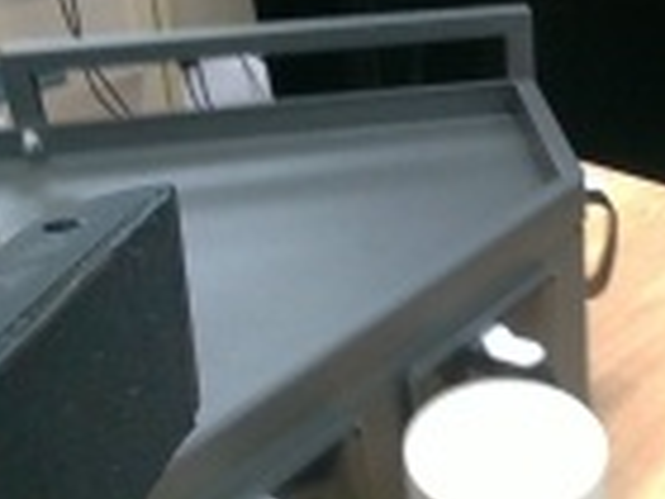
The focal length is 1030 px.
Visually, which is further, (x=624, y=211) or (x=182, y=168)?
(x=624, y=211)

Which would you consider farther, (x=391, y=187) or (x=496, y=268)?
(x=391, y=187)

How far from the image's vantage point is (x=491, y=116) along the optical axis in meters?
0.446

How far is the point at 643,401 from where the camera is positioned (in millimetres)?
483

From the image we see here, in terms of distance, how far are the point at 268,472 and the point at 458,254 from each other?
0.083 m

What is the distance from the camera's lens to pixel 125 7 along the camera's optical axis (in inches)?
69.28

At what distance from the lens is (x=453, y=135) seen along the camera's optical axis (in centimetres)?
43.7

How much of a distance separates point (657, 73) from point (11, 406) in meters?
1.279

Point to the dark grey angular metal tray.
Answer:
(320, 211)

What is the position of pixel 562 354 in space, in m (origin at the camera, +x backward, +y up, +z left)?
(-0.381, -0.039, -0.086)

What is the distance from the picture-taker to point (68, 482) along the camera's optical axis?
0.081 metres

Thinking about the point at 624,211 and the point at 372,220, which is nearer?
the point at 372,220

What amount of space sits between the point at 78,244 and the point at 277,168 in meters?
0.348

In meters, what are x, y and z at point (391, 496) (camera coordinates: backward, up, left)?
(-0.333, -0.077, -0.020)

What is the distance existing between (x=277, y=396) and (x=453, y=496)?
0.055m

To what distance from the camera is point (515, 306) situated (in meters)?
0.340

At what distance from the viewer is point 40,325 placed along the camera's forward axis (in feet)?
0.250

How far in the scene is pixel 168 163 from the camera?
451 mm
